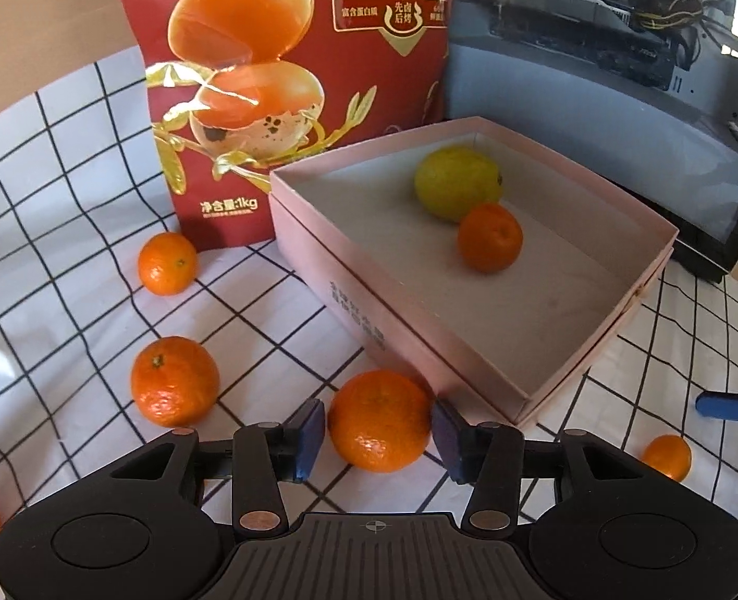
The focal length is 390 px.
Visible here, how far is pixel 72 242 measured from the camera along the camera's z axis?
0.680 ft

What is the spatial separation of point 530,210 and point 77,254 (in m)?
0.354

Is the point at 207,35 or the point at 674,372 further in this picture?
the point at 674,372

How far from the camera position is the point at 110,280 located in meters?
0.224

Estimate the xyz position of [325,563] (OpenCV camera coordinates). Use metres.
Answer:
(-0.007, 0.040, 0.049)

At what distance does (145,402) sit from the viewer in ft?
0.534

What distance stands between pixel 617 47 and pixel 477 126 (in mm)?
238

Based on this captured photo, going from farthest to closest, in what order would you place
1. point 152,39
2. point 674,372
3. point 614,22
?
point 614,22 > point 674,372 > point 152,39

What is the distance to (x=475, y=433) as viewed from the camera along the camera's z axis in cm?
10.0

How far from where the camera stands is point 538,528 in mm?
54

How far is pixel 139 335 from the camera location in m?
0.228

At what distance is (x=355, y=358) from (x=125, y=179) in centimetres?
22.4

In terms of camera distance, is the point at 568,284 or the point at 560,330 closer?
the point at 560,330

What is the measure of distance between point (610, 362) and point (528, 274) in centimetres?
8.6

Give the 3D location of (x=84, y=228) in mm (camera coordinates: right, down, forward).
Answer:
(-200, -52, 217)

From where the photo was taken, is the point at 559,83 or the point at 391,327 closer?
the point at 391,327

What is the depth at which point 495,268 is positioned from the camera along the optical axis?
0.828 ft

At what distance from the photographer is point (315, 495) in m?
0.164

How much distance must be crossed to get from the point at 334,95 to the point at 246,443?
9.04 inches

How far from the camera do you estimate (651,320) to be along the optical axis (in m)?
0.236

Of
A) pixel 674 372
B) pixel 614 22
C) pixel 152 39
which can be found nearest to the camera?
pixel 152 39

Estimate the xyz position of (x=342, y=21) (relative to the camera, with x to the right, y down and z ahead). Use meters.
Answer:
(-0.018, -0.181, 0.206)

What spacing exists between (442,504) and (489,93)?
35.5 cm
